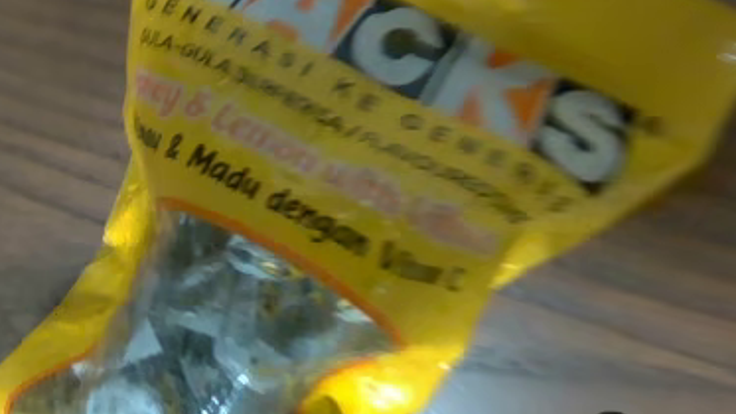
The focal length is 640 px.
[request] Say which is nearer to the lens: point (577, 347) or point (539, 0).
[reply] point (539, 0)
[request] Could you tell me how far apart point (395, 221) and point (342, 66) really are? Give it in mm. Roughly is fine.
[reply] 29
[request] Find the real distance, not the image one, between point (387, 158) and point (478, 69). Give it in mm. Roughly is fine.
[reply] 24
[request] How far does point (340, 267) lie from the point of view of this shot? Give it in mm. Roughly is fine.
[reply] 99
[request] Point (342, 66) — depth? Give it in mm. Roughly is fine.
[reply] 110
